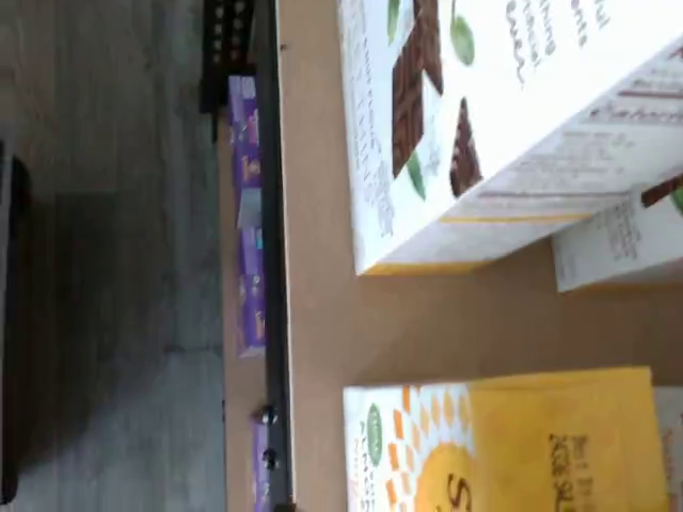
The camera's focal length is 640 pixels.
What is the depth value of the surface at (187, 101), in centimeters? 103.3
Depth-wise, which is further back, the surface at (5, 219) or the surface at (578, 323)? surface at (5, 219)
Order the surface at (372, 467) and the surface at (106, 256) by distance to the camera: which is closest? surface at (372, 467)
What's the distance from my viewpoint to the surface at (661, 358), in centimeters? 29.8
